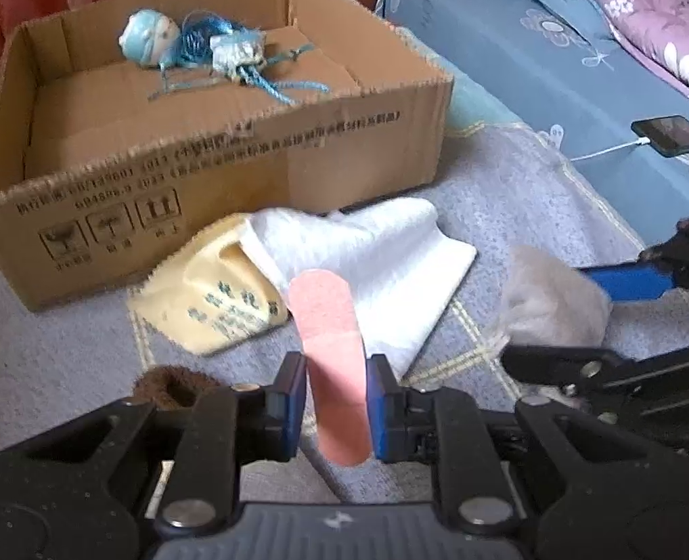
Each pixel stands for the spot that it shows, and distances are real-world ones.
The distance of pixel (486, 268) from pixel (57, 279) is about 8.9 in.
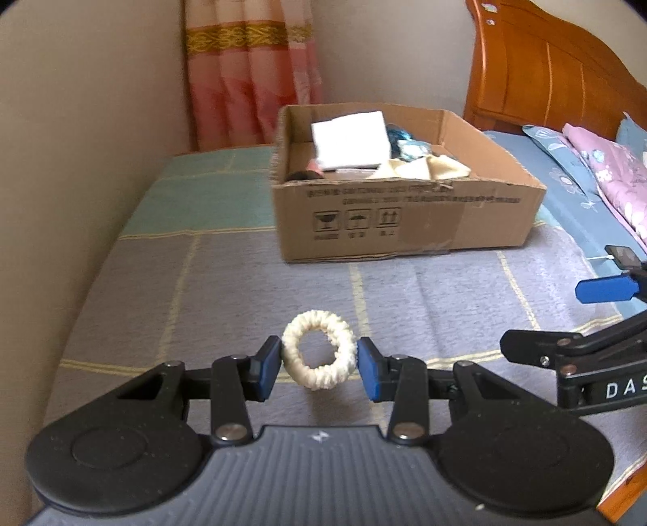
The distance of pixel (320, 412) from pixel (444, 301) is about 5.1 in.
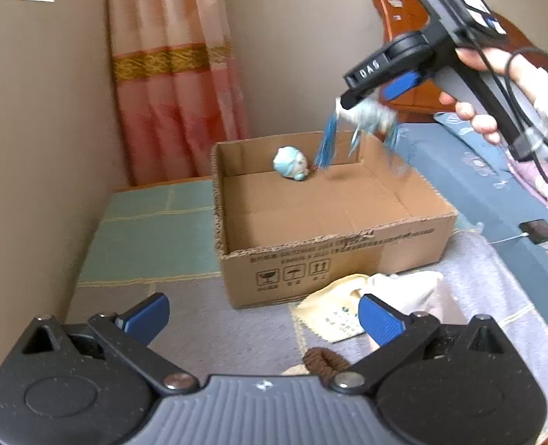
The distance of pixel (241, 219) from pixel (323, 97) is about 37.1 in.
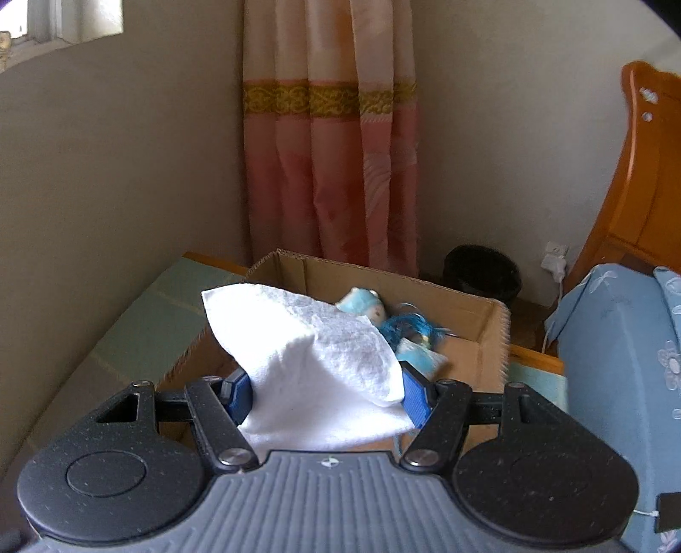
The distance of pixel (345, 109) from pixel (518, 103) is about 21.8 in.
